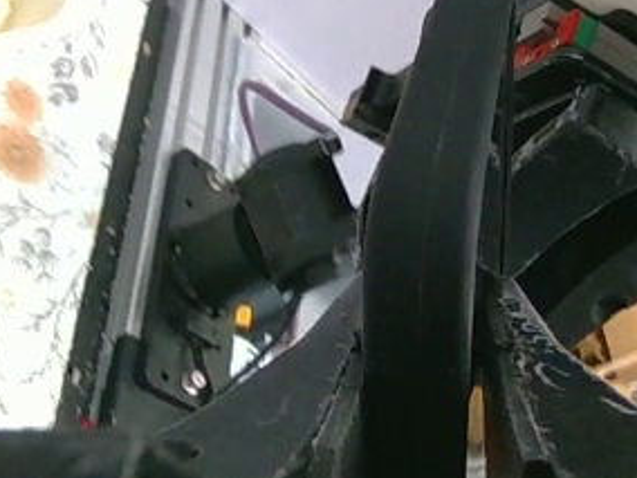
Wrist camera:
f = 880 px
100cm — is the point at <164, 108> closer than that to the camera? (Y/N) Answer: Y
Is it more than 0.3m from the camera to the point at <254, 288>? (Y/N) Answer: Y
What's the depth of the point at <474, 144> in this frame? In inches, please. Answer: The depth is 3.9in.
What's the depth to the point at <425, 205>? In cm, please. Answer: Somewhere near 9.6cm.
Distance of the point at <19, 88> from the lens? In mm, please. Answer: Roughly 575mm.
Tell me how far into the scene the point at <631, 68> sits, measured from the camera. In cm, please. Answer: Depth: 15.9cm.
